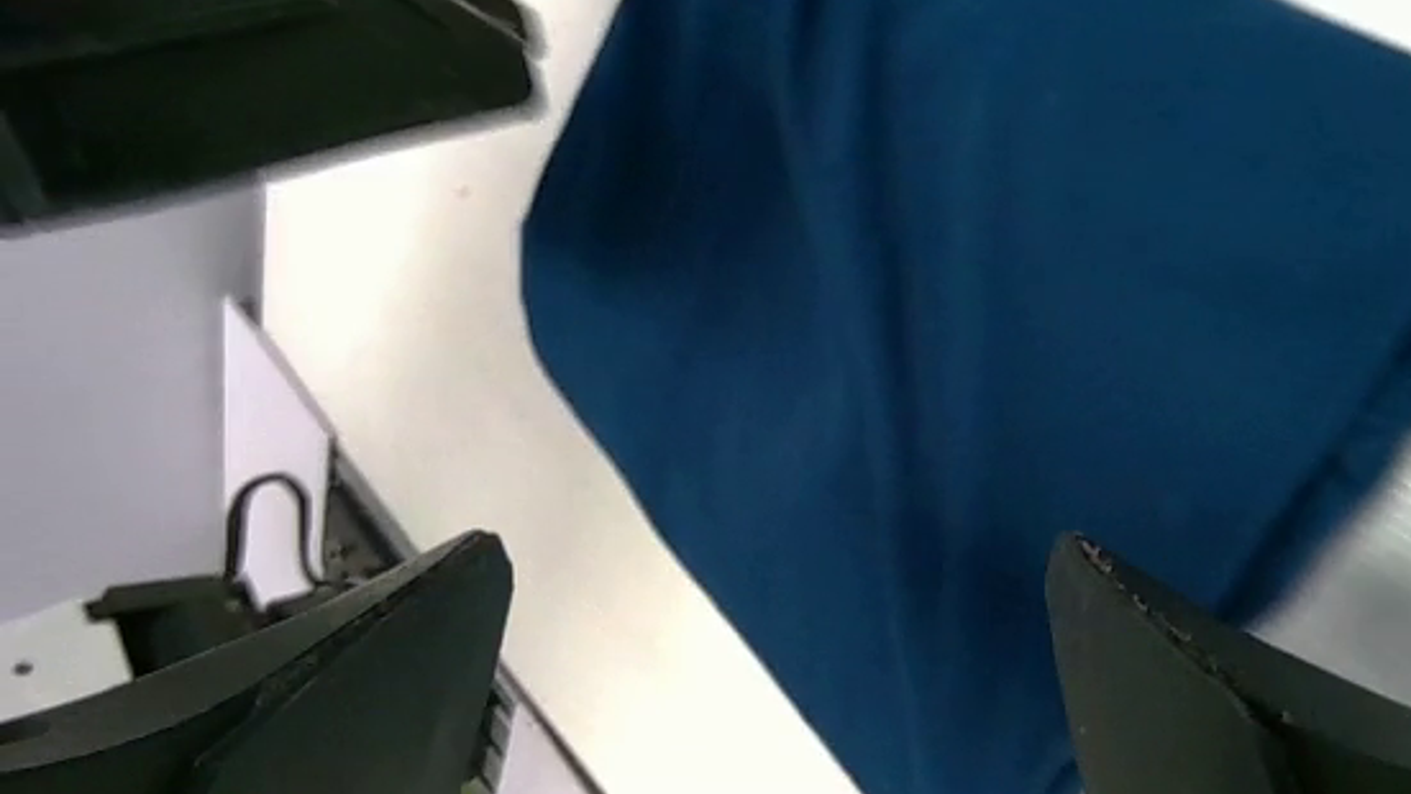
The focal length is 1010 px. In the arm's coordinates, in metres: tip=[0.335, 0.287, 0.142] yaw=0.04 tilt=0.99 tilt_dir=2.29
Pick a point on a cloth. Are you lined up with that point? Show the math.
Cloth: pixel (964, 229)
Where the gripper would land if lowered straight down: (1131, 455)
Offset right in the picture ≈ -0.048 m
Offset up in the picture ≈ 0.051 m
Picture right, in the arm's axes = (cos(yaw), sin(yaw)) = (cos(0.04), sin(0.04)) = (0.999, 0.040)
Picture up, in the arm's axes = (-sin(yaw), cos(yaw)) = (-0.040, 0.999)
Move = offset right × picture right + offset up × picture up = -0.048 × (0.999, 0.040) + 0.051 × (-0.040, 0.999) = (-0.050, 0.049) m
New position = tip + move = (0.335, 0.287) + (-0.050, 0.049) = (0.285, 0.336) m
Length of the move = √((-0.050)² + 0.049²) = 0.070 m
Lined up (within 0.02 m)? 0.070 ≥ 0.02, so no
